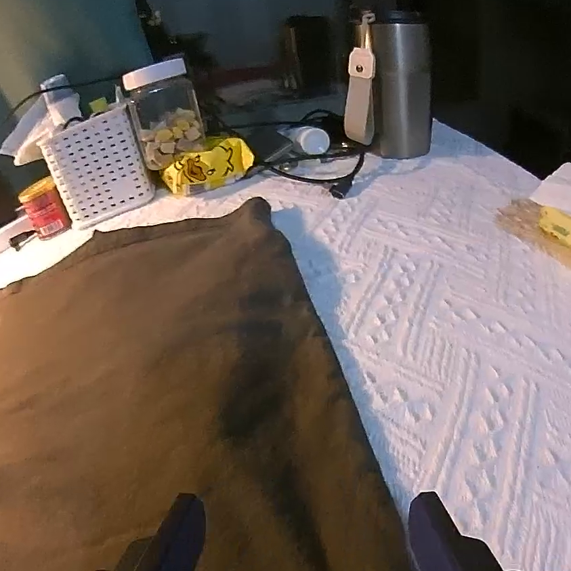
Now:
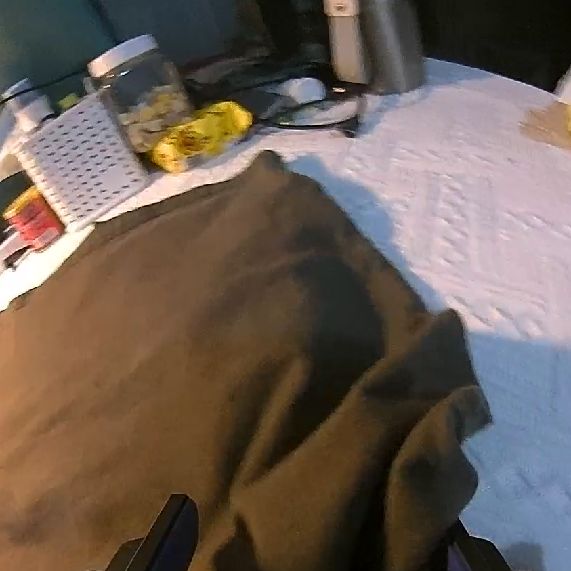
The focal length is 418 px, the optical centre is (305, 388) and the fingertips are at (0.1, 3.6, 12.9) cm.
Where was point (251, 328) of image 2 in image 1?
[193, 372]
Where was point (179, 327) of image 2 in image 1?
[138, 354]
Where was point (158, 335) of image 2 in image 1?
[120, 356]
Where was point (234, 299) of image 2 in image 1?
[185, 341]
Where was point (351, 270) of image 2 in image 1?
[288, 335]
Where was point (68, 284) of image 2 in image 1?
[59, 284]
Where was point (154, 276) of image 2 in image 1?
[129, 299]
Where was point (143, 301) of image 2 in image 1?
[115, 320]
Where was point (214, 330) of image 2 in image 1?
[164, 365]
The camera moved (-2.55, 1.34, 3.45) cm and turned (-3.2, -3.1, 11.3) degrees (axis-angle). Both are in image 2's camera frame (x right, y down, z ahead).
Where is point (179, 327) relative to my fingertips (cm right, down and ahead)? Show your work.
Match in image 1: (138, 354)
Lens distortion: small
Without the rotation = (138, 354) rotated by (3.2, 3.1, -11.3) degrees = (157, 362)
Shift in y = 362 - 327 = 35 px
Pixels from centre = 362 - 388 = -26 px
Depth = (focal length · move down - pixels from centre · move ahead) / shift = (418 · 1.34 - (-26) · 3.45) / 35 = (560.12 - (-89.7)) / 35 = 649.82 / 35 = 18.6 cm
Right of the camera ≈ -5.8 cm
Down from the camera ≈ -2.8 cm
From the fingertips = (right, down, depth) - fingertips = (-5.8, -2.8, 18.6) - (0.1, 3.6, 12.9) = (-5.9, -6.4, 5.7) cm
Between the fingers? no
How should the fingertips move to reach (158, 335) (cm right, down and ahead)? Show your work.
Match in image 1: (120, 356)
Lens distortion: significant, but it mostly cancels in the depth
Without the rotation = (120, 356) rotated by (3.2, 3.1, -11.3) degrees = (141, 368)
Shift in y = 368 - 335 = 33 px
Pixels from centre = 368 - 388 = -20 px
Depth = (focal length · move down - pixels from centre · move ahead) / shift = (418 · 1.34 - (-20) · 3.45) / 33 = (560.12 - (-69)) / 33 = 629.12 / 33 = 19.1 cm
Right of the camera ≈ -7.1 cm
Down from the camera ≈ -2.6 cm
From the fingertips = (right, down, depth) - fingertips = (-7.1, -2.6, 19.1) - (0.1, 3.6, 12.9) = (-7.2, -6.2, 6.2) cm
Between the fingers? no
